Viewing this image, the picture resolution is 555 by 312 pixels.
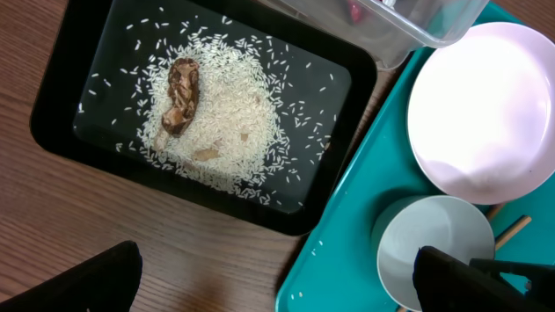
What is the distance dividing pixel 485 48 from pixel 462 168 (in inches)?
5.02

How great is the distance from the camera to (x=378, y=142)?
30.6 cm

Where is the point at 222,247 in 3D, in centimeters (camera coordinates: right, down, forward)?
(-5.9, 9.9, 31.0)

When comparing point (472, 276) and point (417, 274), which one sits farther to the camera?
point (417, 274)

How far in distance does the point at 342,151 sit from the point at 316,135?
3.8cm

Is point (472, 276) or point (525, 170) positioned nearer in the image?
point (472, 276)

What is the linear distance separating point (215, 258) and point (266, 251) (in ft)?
0.181

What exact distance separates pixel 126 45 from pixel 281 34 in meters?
0.151

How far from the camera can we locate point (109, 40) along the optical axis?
0.274 meters

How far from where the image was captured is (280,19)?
10.14 inches

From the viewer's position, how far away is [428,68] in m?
0.284

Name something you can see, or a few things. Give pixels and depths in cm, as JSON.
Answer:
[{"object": "tabletop", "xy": [49, 235], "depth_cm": 29.5}, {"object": "brown food scrap", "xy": [179, 94], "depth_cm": 26.2}, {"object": "black tray", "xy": [57, 94], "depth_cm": 25.6}, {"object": "rice grains", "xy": [238, 129], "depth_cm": 28.9}]

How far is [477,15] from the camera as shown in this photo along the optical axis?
195mm

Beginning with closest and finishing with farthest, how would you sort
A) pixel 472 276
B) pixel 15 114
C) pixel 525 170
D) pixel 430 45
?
pixel 472 276 < pixel 430 45 < pixel 15 114 < pixel 525 170

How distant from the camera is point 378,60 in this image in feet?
0.967

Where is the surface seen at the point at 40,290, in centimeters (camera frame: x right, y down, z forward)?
(-5.1, 2.9, 6.1)

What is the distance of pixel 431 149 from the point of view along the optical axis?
0.306m

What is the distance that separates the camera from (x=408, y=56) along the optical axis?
0.975 feet
